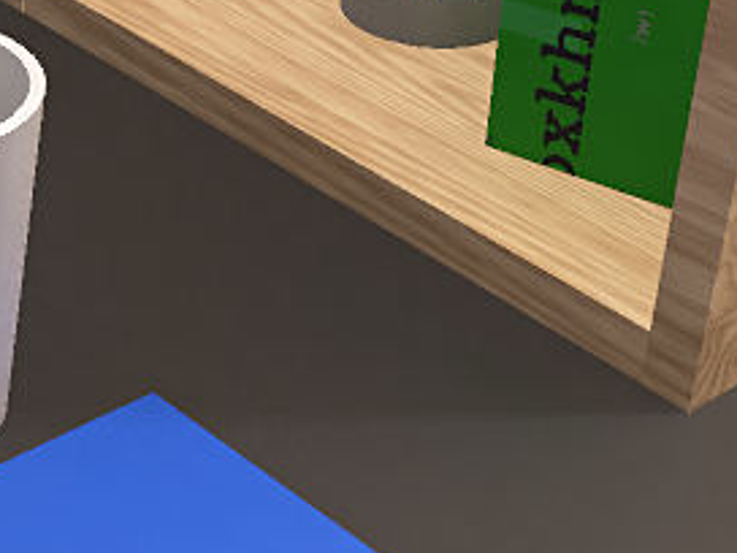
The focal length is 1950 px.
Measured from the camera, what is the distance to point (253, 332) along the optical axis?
1.536ft

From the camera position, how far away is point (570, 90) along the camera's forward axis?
50.3 cm

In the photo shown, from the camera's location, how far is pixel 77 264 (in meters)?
0.488

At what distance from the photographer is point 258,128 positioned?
0.539 meters

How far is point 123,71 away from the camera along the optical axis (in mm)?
579

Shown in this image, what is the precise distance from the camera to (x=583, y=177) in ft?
1.681

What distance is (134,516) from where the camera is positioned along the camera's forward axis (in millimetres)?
400

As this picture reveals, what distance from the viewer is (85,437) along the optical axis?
421mm
